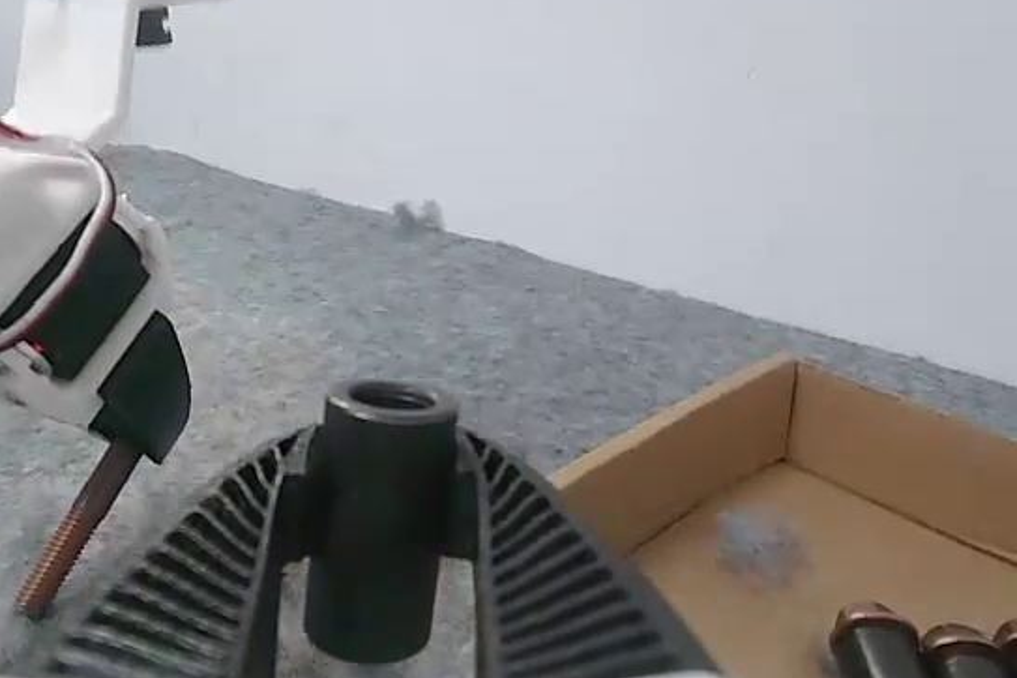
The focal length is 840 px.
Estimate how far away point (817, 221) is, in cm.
40.9
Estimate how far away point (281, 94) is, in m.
0.605
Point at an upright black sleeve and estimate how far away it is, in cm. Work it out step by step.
Position in the image: (377, 521)
Opposite edges: (377, 662), (384, 381)
Span in the image = sqrt((384 - 377)^2 + (662 - 381)^2) = 281 px
Real span ≈ 3.9 cm
Distance = focal length * real span / span in the image = 840 * 3.9 / 281 = 11.7 cm
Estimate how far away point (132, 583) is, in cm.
8.7
